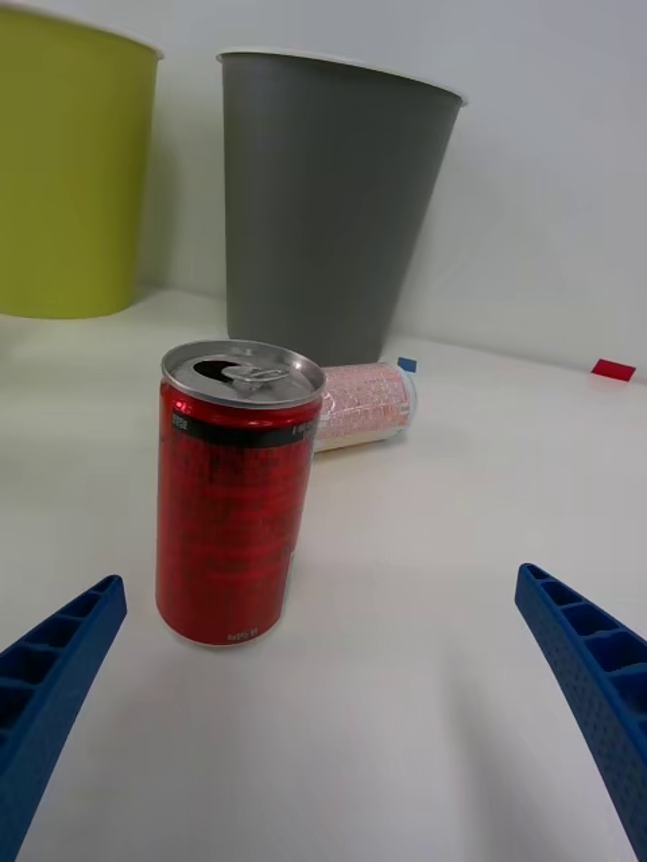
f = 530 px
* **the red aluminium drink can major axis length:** 4.4 in
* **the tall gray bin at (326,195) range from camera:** 15.7 in
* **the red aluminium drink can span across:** 1.9 in
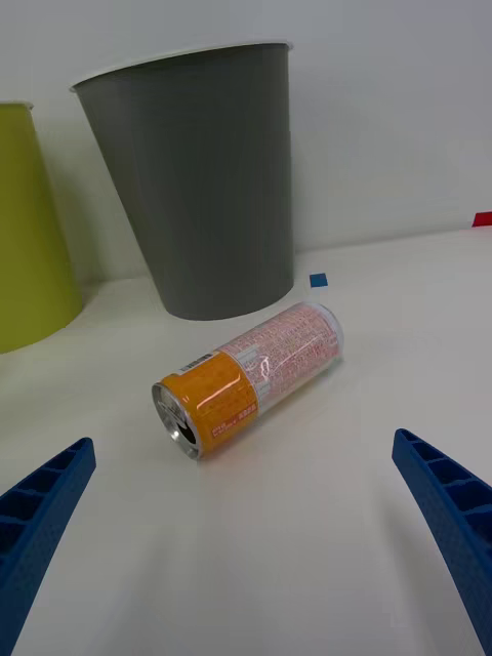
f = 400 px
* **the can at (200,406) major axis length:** 5.4 in
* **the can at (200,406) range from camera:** 8.9 in
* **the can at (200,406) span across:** 1.9 in
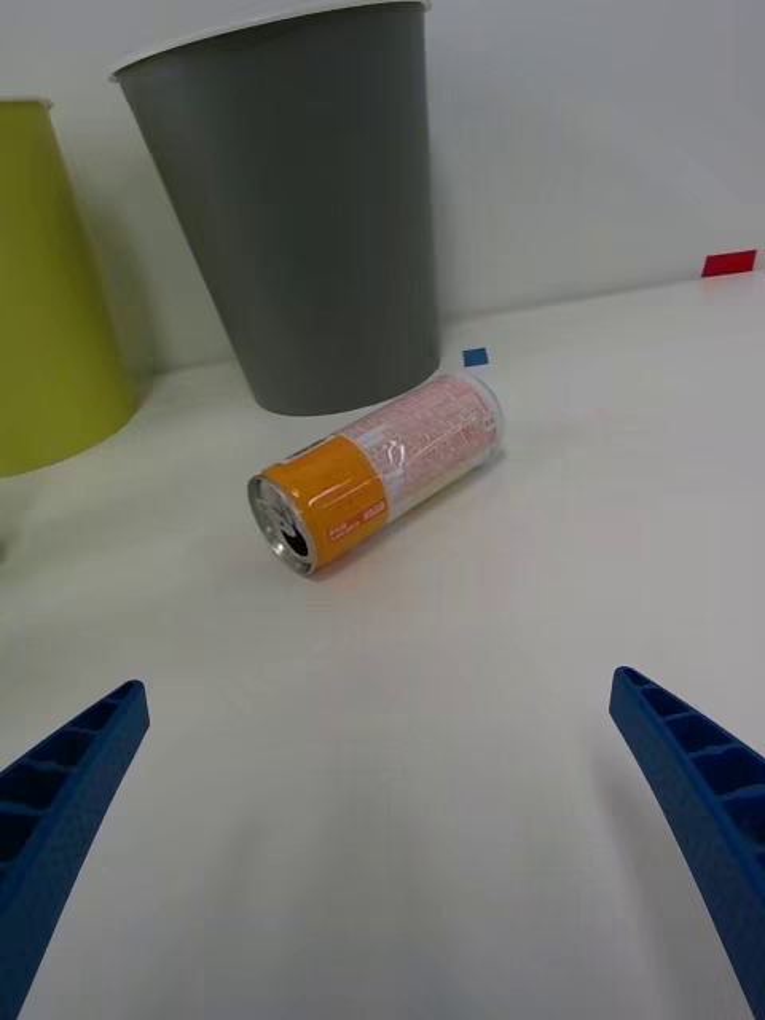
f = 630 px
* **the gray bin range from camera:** 14.4 in
